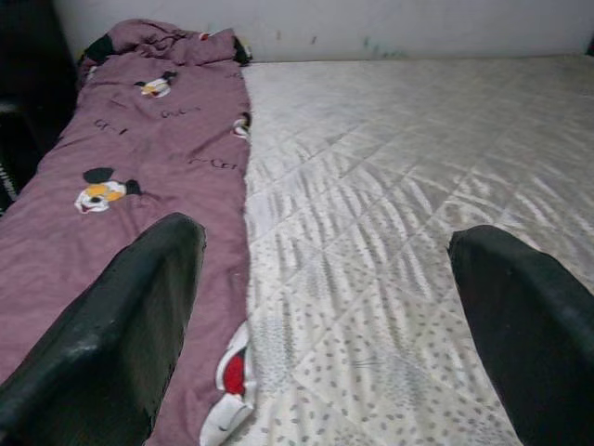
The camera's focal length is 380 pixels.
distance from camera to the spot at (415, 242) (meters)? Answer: The depth is 0.624 meters.
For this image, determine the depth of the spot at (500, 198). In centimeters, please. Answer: That's 72.3 centimeters.
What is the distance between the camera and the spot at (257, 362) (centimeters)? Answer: Roughly 46.3 centimeters from the viewpoint.
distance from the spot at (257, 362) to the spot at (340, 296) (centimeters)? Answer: Roughly 14.9 centimeters in a straight line.
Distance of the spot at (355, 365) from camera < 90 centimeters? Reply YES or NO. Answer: YES.
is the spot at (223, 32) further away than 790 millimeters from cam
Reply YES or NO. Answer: YES.
